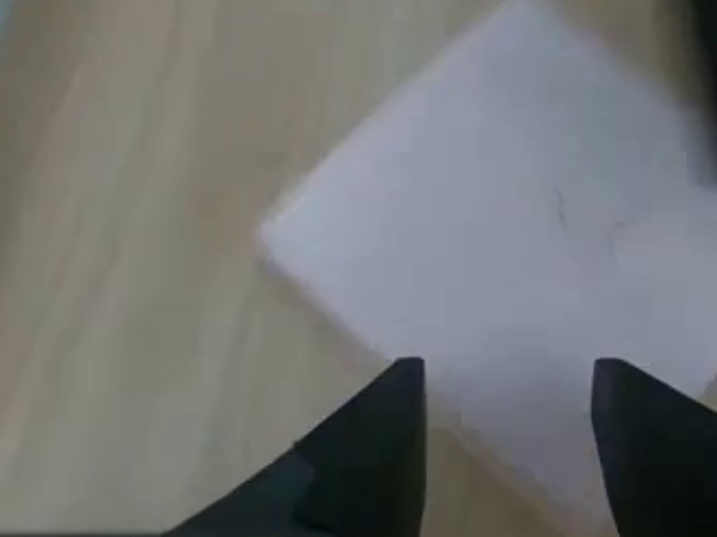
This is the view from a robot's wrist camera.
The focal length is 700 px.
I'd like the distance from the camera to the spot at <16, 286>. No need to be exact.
136 mm

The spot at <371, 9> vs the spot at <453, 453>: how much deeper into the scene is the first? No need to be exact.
31 mm

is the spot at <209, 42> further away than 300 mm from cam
nope

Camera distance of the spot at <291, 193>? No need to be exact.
138 mm

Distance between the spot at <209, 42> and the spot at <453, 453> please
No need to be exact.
97 mm

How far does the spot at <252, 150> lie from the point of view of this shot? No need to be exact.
142 mm

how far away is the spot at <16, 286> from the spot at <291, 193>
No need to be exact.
52 mm

